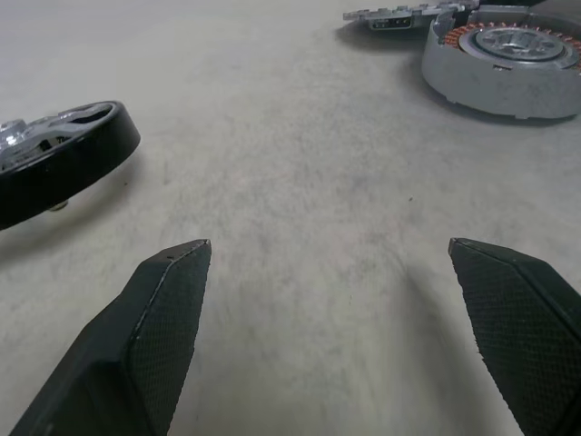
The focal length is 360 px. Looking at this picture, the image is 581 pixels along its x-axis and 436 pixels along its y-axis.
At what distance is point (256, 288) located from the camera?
12.0cm

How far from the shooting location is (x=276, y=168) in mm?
163

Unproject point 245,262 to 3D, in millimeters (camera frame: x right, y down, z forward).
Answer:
(-16, 16, 127)

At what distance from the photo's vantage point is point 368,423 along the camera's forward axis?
3.56 inches

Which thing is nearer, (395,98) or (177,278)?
(177,278)

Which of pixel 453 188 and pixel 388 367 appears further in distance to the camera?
pixel 453 188

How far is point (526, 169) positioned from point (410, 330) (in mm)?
99

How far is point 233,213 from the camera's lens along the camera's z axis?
145mm

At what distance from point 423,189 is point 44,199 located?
0.450ft

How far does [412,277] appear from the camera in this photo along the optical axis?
4.71 inches

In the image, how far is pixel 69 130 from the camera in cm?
12.7

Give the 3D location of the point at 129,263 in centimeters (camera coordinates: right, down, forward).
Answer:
(-5.9, 1.7, 12.9)

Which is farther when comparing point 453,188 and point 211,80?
point 211,80

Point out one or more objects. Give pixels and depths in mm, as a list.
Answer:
- rotor [54,159]: 109 mm

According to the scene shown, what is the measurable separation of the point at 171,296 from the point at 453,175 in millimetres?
129

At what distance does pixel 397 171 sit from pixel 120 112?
0.382 feet

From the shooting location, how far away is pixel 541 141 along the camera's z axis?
0.553 feet

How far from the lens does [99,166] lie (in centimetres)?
12.0
